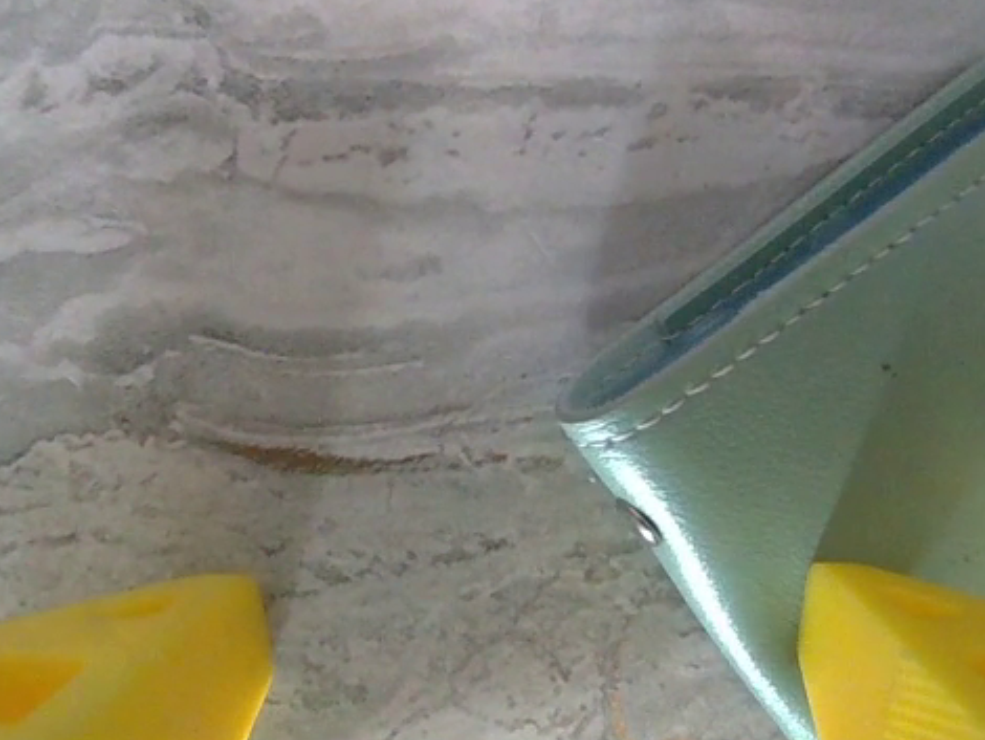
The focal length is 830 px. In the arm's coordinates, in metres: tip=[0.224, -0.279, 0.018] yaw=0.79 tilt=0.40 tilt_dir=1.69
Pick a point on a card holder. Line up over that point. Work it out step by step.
Card holder: at (872, 390)
Going straight down, the gripper lands at: (511, 582)
Error right in the picture ≈ 0.035 m
Error up in the picture ≈ 0.026 m
Picture right, in the arm's axes = (cos(yaw), sin(yaw)) = (cos(0.79), sin(0.79)) = (0.704, 0.710)
Picture up, in the arm's axes = (-sin(yaw), cos(yaw)) = (-0.710, 0.704)
Move = error right × picture right + error up × picture up = 0.035 × (0.704, 0.710) + 0.026 × (-0.710, 0.704) = (0.006, 0.043) m
New position = tip + move = (0.224, -0.279) + (0.006, 0.043) = (0.230, -0.236) m
Distance to move = √(0.006² + 0.043²) = 0.043 m
Already lined up (within 0.02 m)? 0.043 ≥ 0.02, so no
